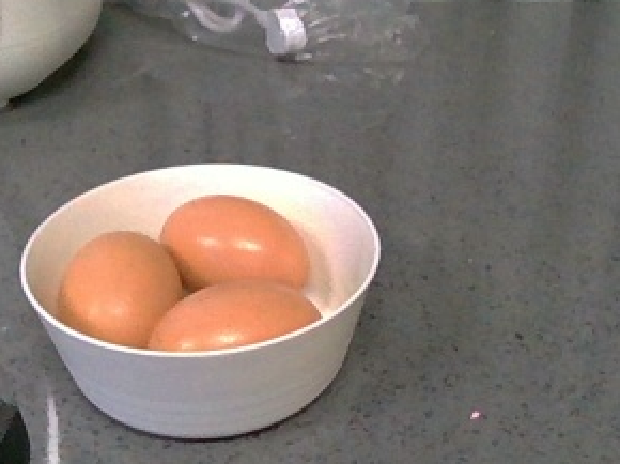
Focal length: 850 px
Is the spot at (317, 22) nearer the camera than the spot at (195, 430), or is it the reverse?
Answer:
the spot at (195, 430)
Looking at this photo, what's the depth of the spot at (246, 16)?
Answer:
around 23.7 in
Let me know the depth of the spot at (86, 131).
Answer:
around 19.0 in
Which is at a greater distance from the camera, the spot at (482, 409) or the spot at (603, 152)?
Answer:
the spot at (603, 152)
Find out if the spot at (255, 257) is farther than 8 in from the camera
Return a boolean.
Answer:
true
